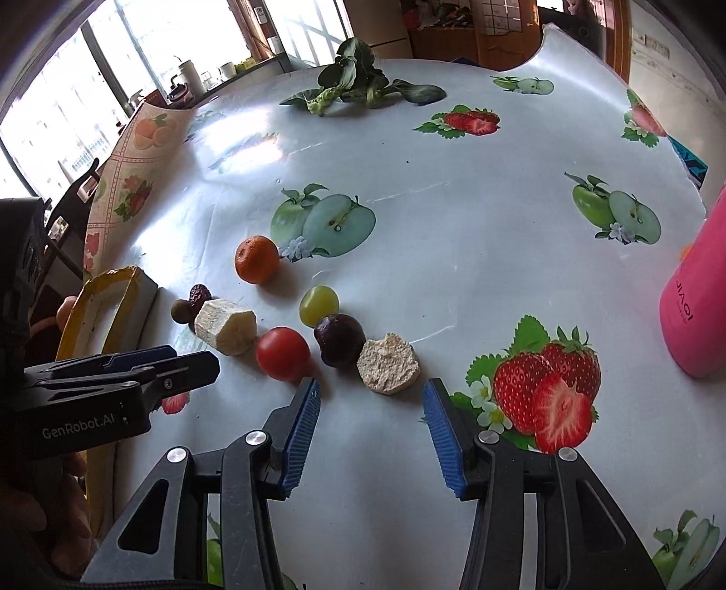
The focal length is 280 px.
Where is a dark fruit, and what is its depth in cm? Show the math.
Position in the image: (339, 332)
Edges: (332, 314), (349, 364)
Size in the image = √((349 - 332)² + (364 - 314)²) = 53 px
Real size ≈ 2.7 cm
Depth = focal length × real size / size in the image = 280 × 2.7 / 53 = 14.3 cm
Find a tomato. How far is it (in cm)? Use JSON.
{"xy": [283, 351], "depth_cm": 14.1}
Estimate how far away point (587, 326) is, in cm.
12.0
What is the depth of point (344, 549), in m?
0.10
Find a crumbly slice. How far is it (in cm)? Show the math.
Position in the image: (389, 367)
Edges: (360, 375), (415, 353)
Size in the image = √((415 - 360)² + (375 - 353)²) = 59 px
Real size ≈ 2.8 cm
Depth = focal length × real size / size in the image = 280 × 2.8 / 59 = 13.3 cm
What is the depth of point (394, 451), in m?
0.12
